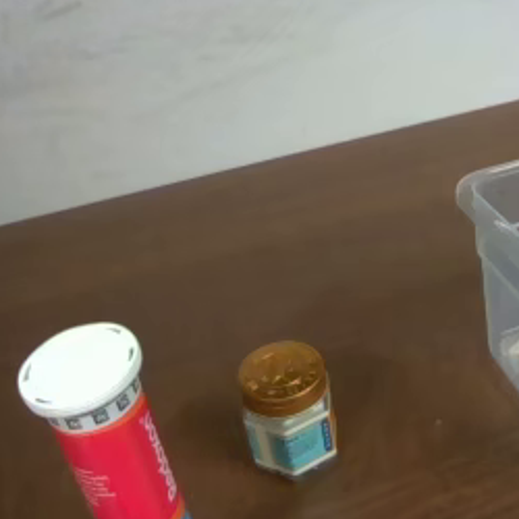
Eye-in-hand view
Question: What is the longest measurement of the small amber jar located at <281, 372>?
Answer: 60 millimetres

